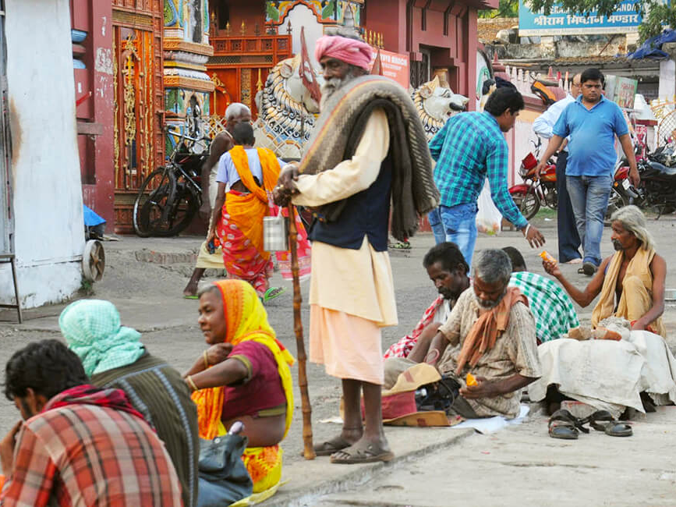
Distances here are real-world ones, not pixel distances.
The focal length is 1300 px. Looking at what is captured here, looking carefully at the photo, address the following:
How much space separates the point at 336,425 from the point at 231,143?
19.7 ft

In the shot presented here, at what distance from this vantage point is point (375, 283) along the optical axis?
503 cm

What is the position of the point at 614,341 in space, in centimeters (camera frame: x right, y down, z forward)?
(138, 44, 645)

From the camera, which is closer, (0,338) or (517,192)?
(0,338)

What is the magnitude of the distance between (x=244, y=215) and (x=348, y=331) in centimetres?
457

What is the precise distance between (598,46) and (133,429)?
4048 centimetres

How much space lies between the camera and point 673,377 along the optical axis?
6.71 metres

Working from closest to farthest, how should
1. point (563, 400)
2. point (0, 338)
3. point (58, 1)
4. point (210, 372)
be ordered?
point (210, 372), point (563, 400), point (0, 338), point (58, 1)

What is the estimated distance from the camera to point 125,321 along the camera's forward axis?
30.1ft

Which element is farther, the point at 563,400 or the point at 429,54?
the point at 429,54

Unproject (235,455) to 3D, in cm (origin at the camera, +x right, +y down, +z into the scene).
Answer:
(-32, 64, 415)

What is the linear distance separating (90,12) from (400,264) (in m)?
4.11

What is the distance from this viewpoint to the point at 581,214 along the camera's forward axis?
11.4m

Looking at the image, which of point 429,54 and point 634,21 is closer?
point 429,54

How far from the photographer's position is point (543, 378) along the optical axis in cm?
631

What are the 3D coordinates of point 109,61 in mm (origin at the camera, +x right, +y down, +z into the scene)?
(-2356, -1983, 13482)

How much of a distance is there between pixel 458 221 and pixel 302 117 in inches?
362

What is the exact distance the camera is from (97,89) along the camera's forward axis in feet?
43.5

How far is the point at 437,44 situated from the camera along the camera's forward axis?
73.0ft

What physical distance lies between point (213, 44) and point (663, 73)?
2184cm

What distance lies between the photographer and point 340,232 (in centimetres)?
496

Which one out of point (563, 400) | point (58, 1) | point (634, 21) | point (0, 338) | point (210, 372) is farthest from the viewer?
point (634, 21)

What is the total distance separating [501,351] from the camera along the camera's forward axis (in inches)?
239
